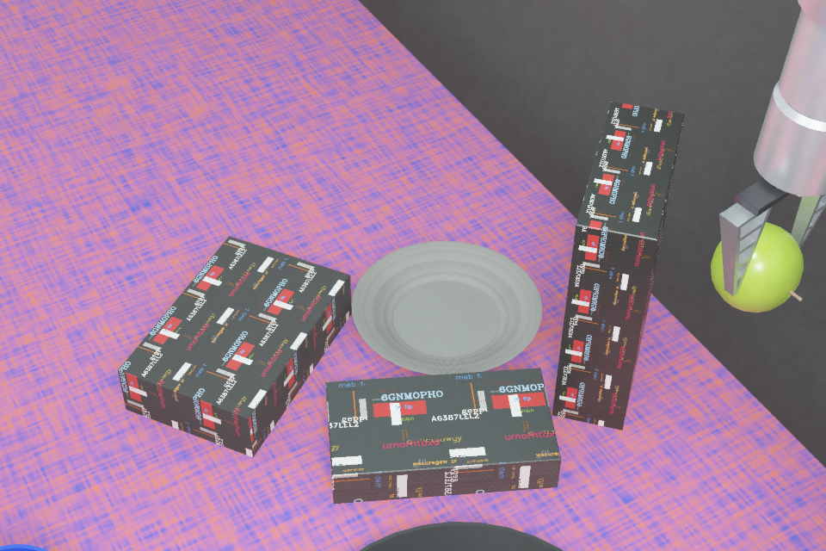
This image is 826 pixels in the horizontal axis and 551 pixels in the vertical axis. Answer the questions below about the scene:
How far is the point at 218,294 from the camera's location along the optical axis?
1133 millimetres

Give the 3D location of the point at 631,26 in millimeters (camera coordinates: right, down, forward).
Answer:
(213, -243, 1296)

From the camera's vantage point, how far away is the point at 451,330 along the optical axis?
116.9cm

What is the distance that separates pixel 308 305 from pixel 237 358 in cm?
8.2

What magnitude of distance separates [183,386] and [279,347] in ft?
0.277

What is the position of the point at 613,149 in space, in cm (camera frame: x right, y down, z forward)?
(15.4, -9.7, 102.1)

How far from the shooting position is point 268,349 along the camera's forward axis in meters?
1.087

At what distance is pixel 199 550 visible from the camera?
3.296 ft

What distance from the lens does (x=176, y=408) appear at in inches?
42.10

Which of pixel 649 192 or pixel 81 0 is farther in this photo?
pixel 81 0

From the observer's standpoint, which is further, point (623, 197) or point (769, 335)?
point (769, 335)

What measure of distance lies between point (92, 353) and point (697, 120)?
23.43 inches

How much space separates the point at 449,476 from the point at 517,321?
0.192 metres

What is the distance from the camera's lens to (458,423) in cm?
105.0

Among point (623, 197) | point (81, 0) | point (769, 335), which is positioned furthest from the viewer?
point (81, 0)

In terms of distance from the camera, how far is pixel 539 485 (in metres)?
1.046

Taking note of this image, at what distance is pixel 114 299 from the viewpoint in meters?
1.198
